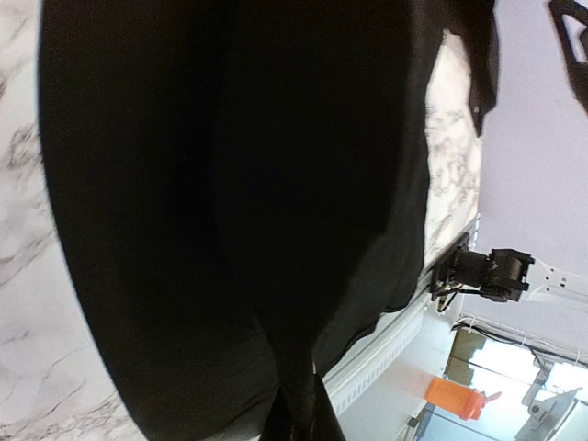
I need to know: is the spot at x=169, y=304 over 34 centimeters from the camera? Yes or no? no
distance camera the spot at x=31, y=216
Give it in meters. 0.09
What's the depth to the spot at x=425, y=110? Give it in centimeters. 32
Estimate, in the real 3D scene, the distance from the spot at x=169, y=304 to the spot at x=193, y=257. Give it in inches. 1
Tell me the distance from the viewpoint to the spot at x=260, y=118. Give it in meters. 0.13
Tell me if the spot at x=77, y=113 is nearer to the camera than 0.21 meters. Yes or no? yes
